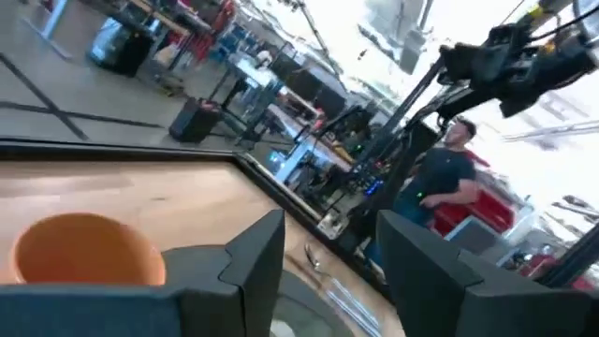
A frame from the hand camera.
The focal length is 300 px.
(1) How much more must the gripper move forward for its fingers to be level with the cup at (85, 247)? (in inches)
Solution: 2.8 in.
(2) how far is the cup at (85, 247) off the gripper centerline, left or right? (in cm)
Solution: Left 15.2 cm.
